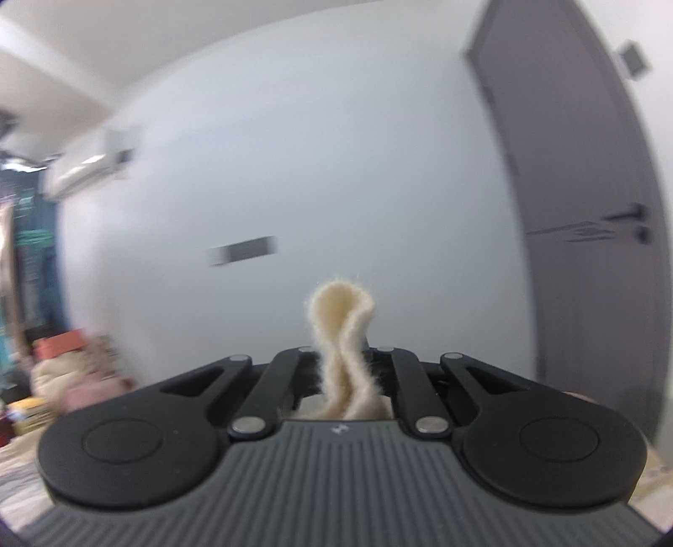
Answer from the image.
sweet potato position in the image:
no sweet potato visible
